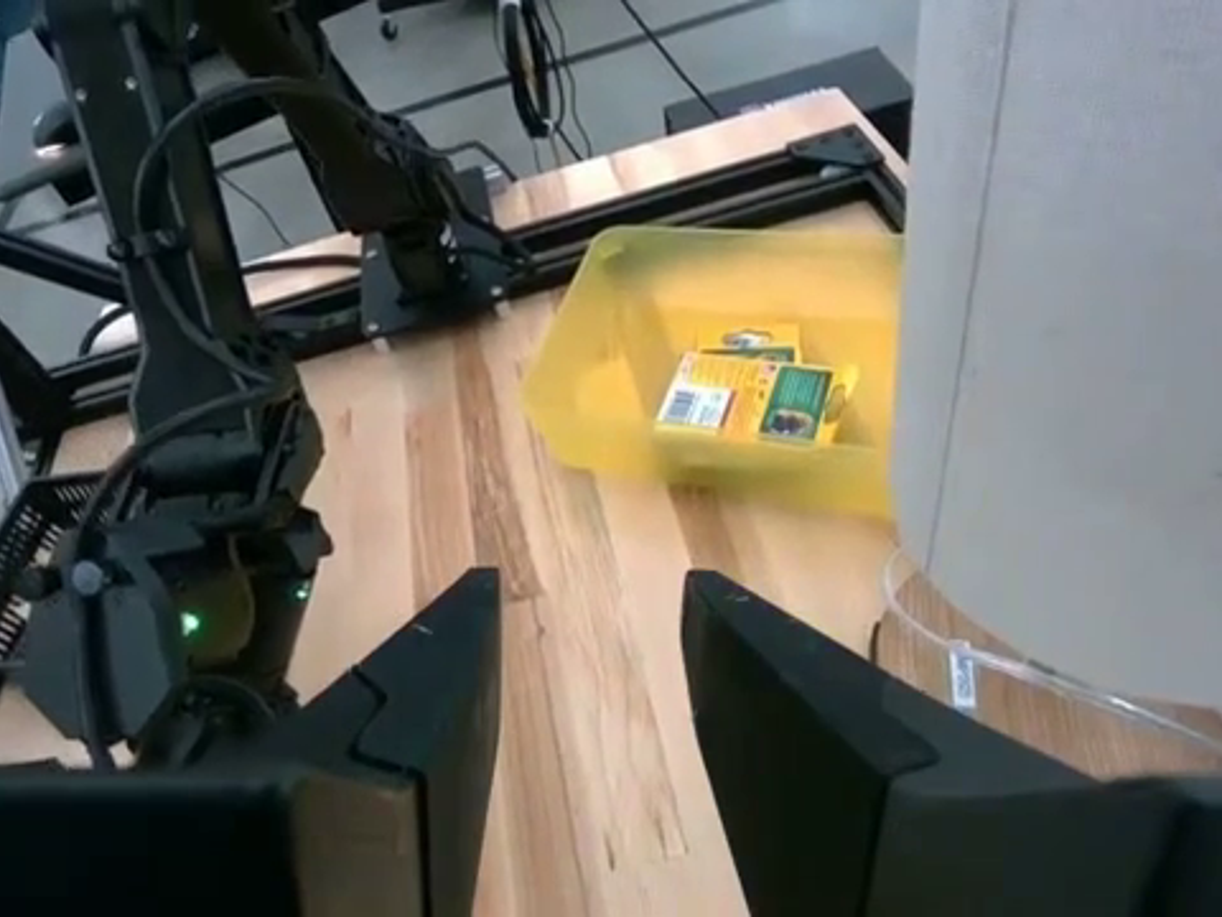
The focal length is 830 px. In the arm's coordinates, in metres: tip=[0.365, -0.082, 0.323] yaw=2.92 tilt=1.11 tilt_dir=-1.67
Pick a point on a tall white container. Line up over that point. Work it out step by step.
Tall white container: at (1126, 332)
Spot straight below the gripper: below the image
Error right in the image: about 0.104 m
Error up in the image: about 0.066 m
Image right, in the arm's axes = (cos(yaw), sin(yaw)) = (cos(2.92), sin(2.92)) = (-0.976, 0.220)
Image up, in the arm's axes = (-sin(yaw), cos(yaw)) = (-0.220, -0.976)
Move = error right * image right + error up * image up = 0.104 * (-0.976, 0.220) + 0.066 * (-0.220, -0.976) = (-0.116, -0.042) m
Target = tip + move = (0.365, -0.082) + (-0.116, -0.042) = (0.249, -0.124) m
Length of the move = sqrt((-0.116)^2 + (-0.042)^2) = 0.123 m
Lined up to begin with (within 0.02 m)? 0.123 >= 0.02, so no
